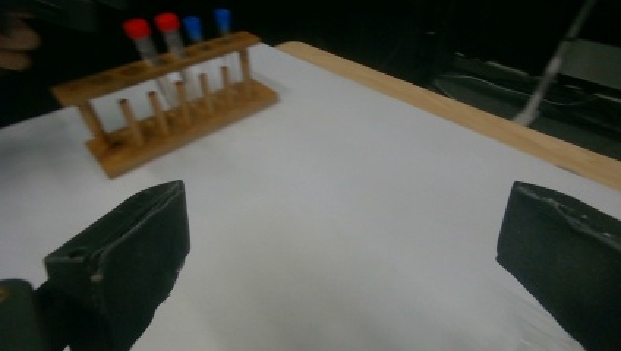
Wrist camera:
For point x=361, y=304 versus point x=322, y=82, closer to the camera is point x=361, y=304.
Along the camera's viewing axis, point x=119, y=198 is 32 centimetres out.
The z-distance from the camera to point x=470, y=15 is 185 centimetres.
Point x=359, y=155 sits 38 centimetres from the camera.
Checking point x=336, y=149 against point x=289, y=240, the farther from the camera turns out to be point x=336, y=149.
